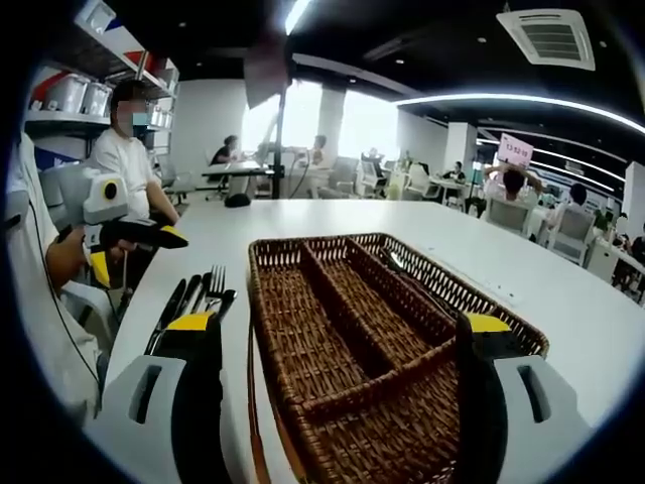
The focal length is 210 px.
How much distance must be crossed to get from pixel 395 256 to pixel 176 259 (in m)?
0.40

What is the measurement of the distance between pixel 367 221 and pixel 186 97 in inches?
186.54

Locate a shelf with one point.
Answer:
(67, 116)

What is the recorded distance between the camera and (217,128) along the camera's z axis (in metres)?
3.52

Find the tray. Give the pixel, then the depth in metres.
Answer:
[403,303], 0.248 metres

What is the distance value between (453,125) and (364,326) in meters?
6.53

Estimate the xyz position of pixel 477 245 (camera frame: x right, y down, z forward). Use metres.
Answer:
(0.424, 0.062, 0.528)

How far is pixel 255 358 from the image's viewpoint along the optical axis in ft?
0.56

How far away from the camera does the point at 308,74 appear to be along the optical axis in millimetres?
3796

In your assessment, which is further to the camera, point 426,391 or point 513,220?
point 513,220

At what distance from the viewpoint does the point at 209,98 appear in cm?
327.6

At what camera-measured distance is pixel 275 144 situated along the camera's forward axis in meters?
0.91

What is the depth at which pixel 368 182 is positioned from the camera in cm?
420.2

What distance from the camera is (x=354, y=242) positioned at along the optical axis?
1.165ft

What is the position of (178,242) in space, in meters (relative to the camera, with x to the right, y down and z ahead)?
(-0.210, 0.024, 0.232)

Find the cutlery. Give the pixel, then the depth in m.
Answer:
(192, 285), 0.250 m

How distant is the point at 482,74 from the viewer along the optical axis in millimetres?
2156

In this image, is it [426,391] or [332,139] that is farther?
[332,139]

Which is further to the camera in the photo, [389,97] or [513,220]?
[389,97]
